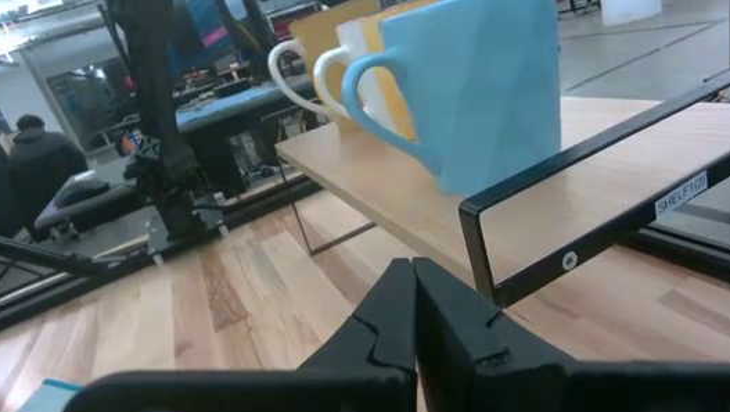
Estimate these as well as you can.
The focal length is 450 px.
> 190 cm: is pixel x=201, y=111 farther than that from the camera? (Y/N)
N
> What distance separates pixel x=608, y=90 from the camera? [centimetres]
339 cm
> How far back from the lens is pixel x=68, y=13? [centimetres]
394 cm
> which one is more distant pixel x=683, y=32 or pixel x=425, y=174
pixel x=683, y=32
> Report the depth value at pixel x=479, y=289. [centimetres]
18 cm
> Please compute the straight-line distance between pixel x=683, y=32 and pixel x=608, y=90. [centimetres]
156 cm
> Estimate the distance from the camera to pixel x=720, y=175. [centimetres]
21 cm
